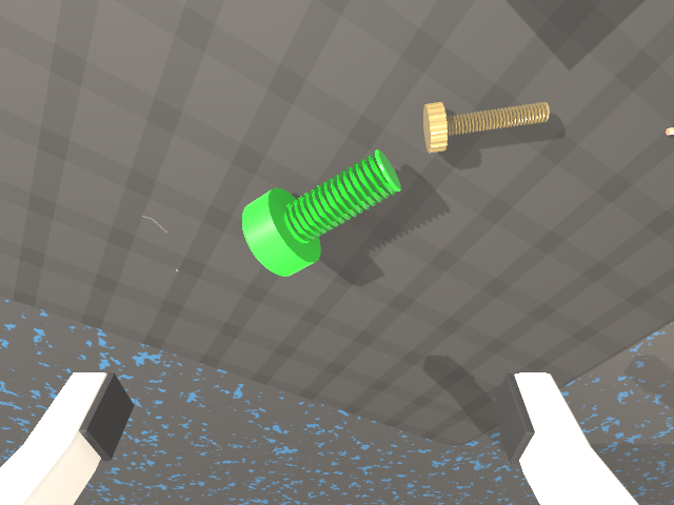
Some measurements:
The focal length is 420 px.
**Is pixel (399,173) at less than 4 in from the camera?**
nope

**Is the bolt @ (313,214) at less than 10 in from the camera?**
yep

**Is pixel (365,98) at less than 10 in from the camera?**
yep

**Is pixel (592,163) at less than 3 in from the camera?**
nope

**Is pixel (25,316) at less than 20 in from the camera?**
yep

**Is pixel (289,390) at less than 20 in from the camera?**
yep

